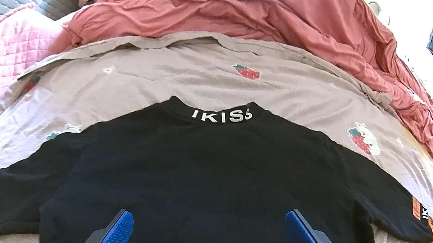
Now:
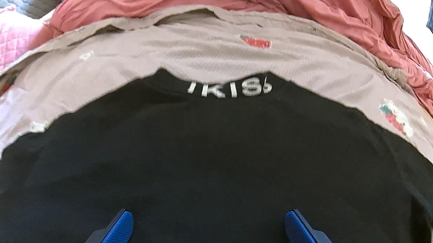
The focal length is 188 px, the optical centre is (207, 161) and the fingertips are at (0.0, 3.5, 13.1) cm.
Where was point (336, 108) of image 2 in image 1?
[303, 132]
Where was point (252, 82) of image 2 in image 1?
[237, 113]
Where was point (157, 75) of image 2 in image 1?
[170, 101]
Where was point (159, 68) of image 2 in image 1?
[172, 95]
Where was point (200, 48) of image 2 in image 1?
[203, 77]
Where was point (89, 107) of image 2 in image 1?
[119, 120]
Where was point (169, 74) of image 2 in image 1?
[179, 100]
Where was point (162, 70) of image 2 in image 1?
[174, 97]
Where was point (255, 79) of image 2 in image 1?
[239, 111]
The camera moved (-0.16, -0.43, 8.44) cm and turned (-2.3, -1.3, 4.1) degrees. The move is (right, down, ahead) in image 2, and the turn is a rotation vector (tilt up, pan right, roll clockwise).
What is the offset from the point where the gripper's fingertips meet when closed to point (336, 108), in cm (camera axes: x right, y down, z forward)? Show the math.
Same point in image 1: (303, 132)
Lens distortion: too large to triangulate
Estimated depth ≈ 17.7 cm
Right of the camera ≈ 15.3 cm
Down from the camera ≈ -6.3 cm
Offset = (right, down, depth) − fingertips = (15.3, -6.3, 17.7) − (0.0, 3.5, 13.1) = (15.3, -9.8, 4.6) cm
Between the fingers? no
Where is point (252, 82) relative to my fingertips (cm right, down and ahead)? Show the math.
Same point in image 1: (237, 113)
Lens distortion: too large to triangulate
Estimated depth ≈ 17.9 cm
Right of the camera ≈ 4.7 cm
Down from the camera ≈ -8.1 cm
Offset = (right, down, depth) − fingertips = (4.7, -8.1, 17.9) − (0.0, 3.5, 13.1) = (4.7, -11.6, 4.8) cm
Between the fingers? no
